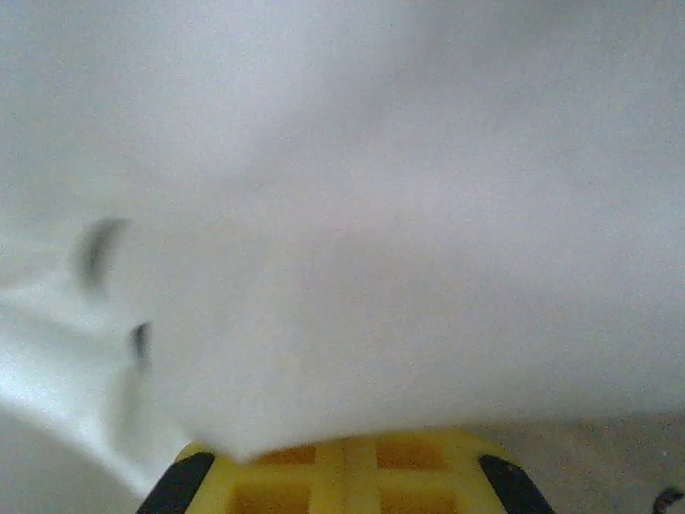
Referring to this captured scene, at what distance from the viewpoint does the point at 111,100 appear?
0.535 feet

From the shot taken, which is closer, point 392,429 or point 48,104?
point 392,429

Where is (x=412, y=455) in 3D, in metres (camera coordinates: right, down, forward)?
(0.012, 0.034, 0.072)

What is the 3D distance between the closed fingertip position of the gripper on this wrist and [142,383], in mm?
94

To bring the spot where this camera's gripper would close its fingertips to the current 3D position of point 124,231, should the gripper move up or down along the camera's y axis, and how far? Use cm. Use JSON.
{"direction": "up", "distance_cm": 4.3}

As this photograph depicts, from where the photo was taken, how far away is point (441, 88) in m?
0.133

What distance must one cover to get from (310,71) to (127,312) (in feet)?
0.359

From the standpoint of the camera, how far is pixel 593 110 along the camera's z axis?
0.398ft

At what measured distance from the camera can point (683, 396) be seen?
0.109 metres

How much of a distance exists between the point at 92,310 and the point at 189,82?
93 mm

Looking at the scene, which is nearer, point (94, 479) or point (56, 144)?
point (94, 479)

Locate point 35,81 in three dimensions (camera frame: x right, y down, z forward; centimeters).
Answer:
(-12.5, -7.2, 17.2)

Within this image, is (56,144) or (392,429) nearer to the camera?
(392,429)

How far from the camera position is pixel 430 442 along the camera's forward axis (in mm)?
70

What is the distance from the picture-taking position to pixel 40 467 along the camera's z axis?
0.155 meters

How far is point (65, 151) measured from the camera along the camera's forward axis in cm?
16.8

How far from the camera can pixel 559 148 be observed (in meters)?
0.124

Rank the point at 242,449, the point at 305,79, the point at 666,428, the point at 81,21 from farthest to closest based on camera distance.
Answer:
the point at 81,21 > the point at 305,79 > the point at 666,428 > the point at 242,449

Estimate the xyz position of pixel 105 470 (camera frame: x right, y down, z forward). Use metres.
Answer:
(-0.081, 0.074, 0.144)

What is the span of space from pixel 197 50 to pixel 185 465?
0.144m

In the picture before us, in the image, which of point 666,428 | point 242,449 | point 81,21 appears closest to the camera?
point 242,449

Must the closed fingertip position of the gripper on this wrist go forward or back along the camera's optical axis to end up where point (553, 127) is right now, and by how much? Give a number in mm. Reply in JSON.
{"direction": "forward", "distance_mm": 30}

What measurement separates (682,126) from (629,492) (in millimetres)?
100

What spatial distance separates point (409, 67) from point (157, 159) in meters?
0.097

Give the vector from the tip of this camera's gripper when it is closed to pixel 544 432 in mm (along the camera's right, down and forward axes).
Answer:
(56, 15, 23)

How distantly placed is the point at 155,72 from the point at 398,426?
0.502ft

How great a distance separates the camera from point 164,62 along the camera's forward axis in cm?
15.7
